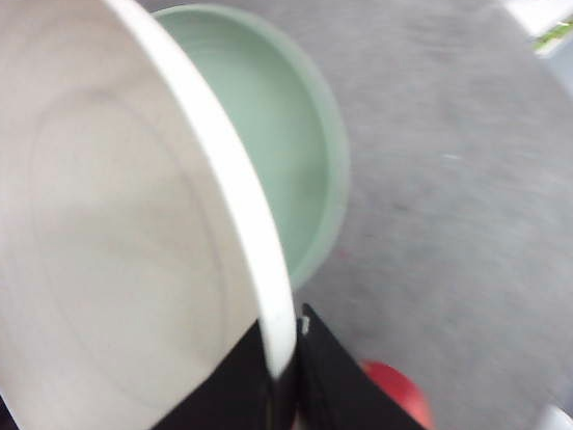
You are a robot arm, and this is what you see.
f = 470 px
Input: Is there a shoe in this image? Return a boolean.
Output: False
